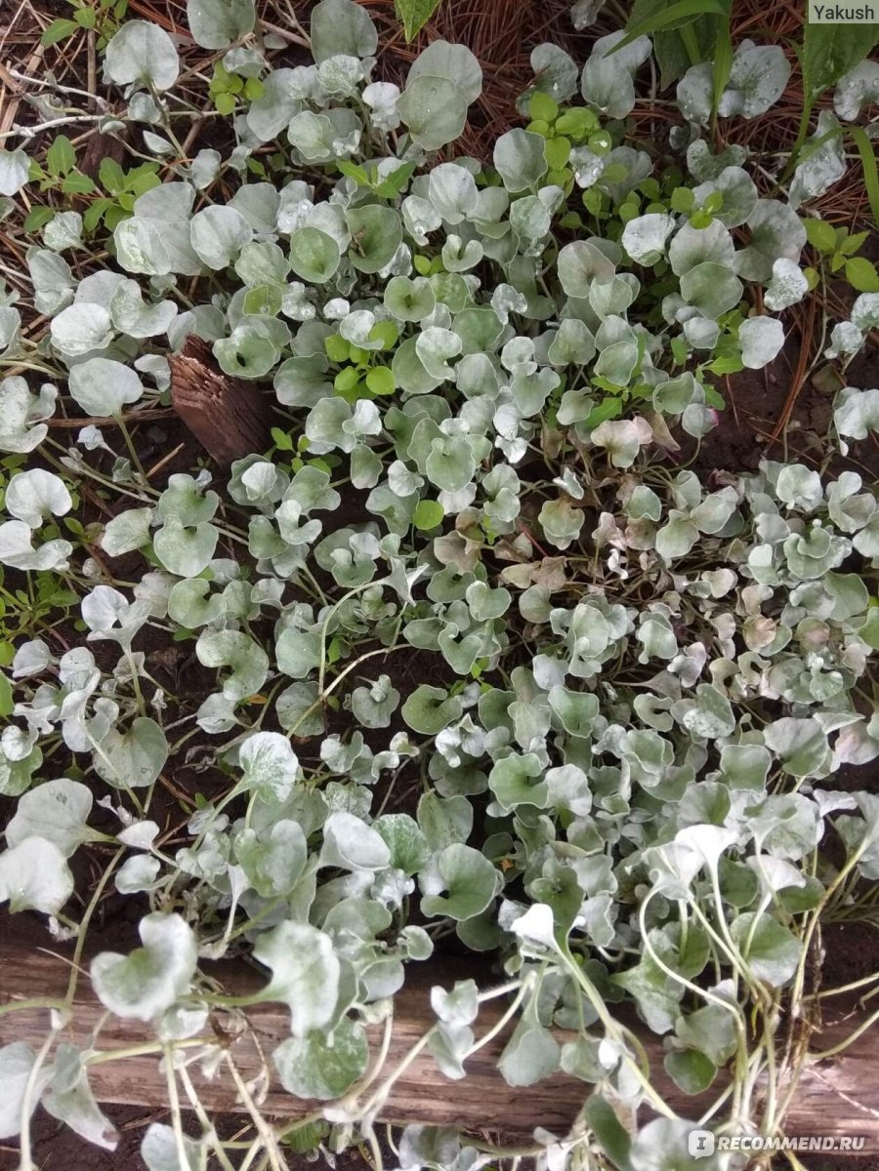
**How wide should I open the fingers to get around the green leaf at (300, 973)?**
3.3 centimeters

**What's the distance to the green leaf at (300, 973) from the camera position?**
34.3 centimeters

**How long is the silvery-green leaf at (147, 970) in reality?**
3.4 centimeters

**closest to cam between the silvery-green leaf at (147, 970) and the wooden plank at (218, 405)?**
the silvery-green leaf

